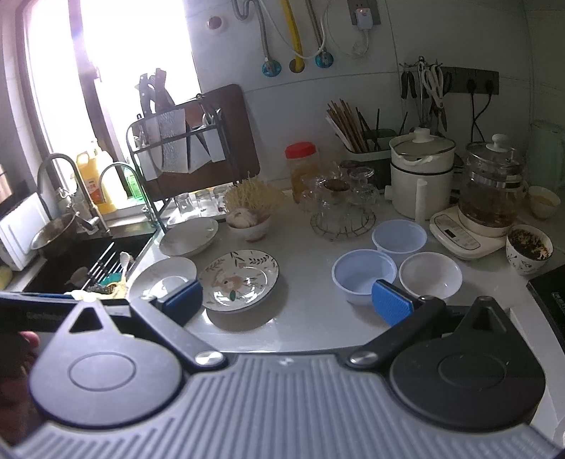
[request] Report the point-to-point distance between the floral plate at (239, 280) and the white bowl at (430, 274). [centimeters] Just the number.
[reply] 40
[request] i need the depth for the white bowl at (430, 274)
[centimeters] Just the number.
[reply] 44
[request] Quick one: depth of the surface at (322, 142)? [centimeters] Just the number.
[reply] 79
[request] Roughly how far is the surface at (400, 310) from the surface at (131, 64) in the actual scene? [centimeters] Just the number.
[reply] 112
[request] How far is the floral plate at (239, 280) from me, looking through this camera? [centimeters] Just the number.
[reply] 56
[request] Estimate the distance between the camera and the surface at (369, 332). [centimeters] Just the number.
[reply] 40
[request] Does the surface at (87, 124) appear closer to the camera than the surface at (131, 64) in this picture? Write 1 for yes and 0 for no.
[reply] 0
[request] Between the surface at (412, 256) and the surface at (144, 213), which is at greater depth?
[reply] surface at (144, 213)
